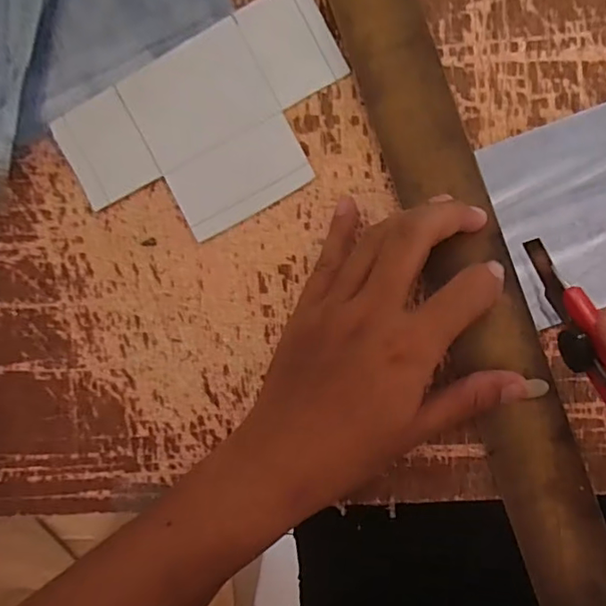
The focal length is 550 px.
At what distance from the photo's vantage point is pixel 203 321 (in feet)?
1.111

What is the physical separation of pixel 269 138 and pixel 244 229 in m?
0.054

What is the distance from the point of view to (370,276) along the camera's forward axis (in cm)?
26.6

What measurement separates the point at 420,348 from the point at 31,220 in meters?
0.253

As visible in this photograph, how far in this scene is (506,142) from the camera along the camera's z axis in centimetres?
30.3

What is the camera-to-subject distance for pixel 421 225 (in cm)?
26.0

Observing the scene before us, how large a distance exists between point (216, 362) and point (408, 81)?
0.190m

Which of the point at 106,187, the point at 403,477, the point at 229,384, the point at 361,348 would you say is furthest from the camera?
the point at 106,187

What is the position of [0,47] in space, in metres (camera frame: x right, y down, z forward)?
(-0.164, -0.140, 0.382)

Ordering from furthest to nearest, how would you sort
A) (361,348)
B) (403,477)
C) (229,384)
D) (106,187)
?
(106,187) → (229,384) → (403,477) → (361,348)

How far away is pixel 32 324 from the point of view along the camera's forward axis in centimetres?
36.5

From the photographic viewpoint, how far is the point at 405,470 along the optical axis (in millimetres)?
293

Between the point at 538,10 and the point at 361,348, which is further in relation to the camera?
the point at 538,10

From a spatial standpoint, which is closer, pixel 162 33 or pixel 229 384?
pixel 229 384

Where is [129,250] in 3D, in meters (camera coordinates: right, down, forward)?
(-0.095, -0.026, 0.357)

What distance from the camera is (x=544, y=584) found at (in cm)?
25.9

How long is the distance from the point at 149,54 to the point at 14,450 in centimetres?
24.6

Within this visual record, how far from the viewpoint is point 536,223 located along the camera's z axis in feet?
0.950

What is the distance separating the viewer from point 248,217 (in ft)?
1.117

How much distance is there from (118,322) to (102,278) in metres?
0.027

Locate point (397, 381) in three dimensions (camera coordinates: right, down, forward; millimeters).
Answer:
(45, 37, 246)

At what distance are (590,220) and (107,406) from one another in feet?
0.965

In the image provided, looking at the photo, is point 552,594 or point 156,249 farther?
point 156,249
